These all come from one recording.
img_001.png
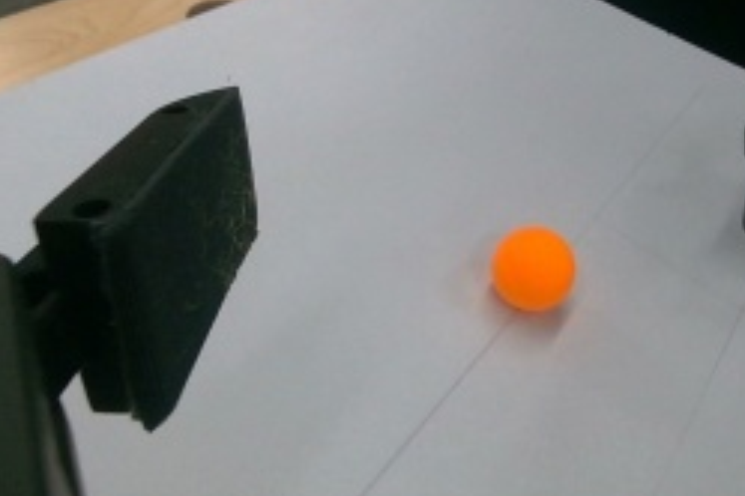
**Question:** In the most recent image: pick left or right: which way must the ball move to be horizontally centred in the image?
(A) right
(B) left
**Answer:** B

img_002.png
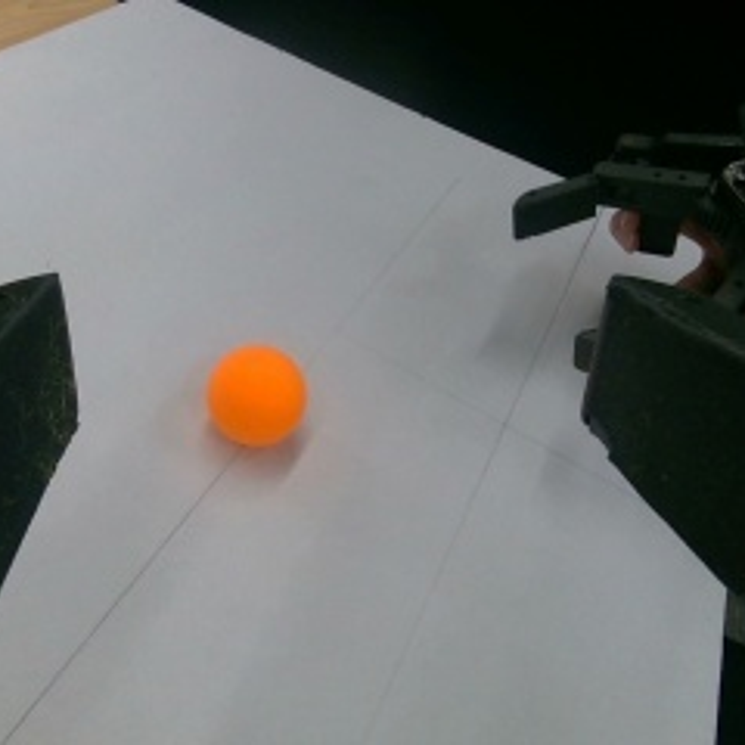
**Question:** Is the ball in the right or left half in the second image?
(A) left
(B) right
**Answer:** A

